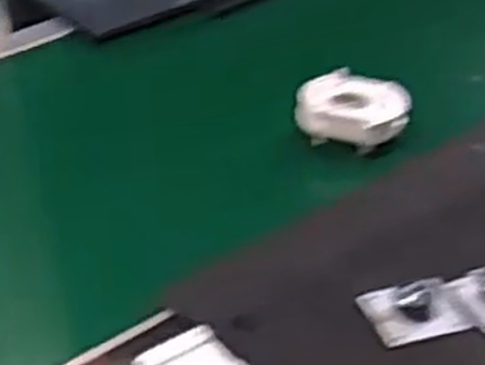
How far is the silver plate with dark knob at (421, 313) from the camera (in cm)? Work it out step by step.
Edges: (355, 300), (472, 326)
Actual span ≈ 6.6 cm
Apparent span = √((472 − 355)² + (326 − 300)²) = 120 px
Focal length ≈ 980 px
Depth = focal length × actual span ÷ apparent span = 980 × 6.6 ÷ 120 = 53.9 cm
